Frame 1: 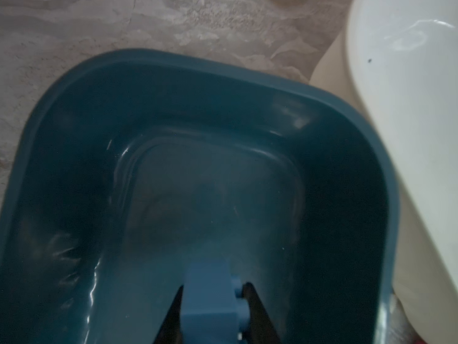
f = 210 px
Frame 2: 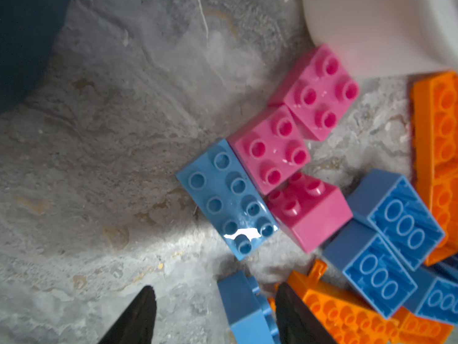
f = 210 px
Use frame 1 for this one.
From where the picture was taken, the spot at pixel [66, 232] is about 107 mm away.
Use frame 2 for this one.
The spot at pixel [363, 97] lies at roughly 137 mm from the camera.
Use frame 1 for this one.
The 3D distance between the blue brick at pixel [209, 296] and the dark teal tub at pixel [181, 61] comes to 89 mm.
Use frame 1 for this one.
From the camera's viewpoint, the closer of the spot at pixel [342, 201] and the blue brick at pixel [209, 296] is the blue brick at pixel [209, 296].
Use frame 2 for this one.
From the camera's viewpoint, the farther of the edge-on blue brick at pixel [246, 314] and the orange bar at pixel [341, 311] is the orange bar.
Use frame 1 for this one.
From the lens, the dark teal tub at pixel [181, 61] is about 90 mm away.
